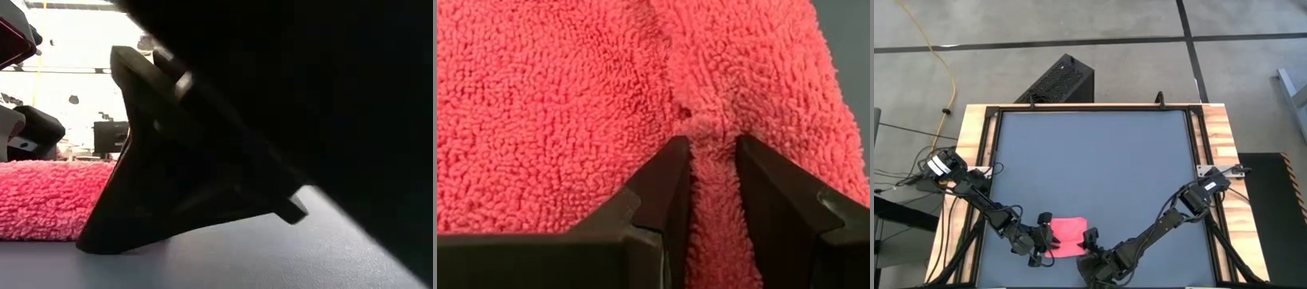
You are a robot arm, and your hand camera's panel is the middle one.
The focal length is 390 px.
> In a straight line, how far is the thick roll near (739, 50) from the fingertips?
0.03 m.
